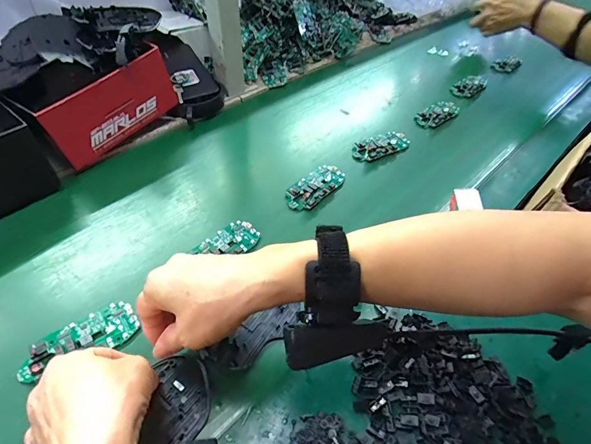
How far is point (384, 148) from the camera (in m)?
0.562
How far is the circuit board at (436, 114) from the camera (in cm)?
66.2
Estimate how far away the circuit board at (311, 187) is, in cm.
49.1
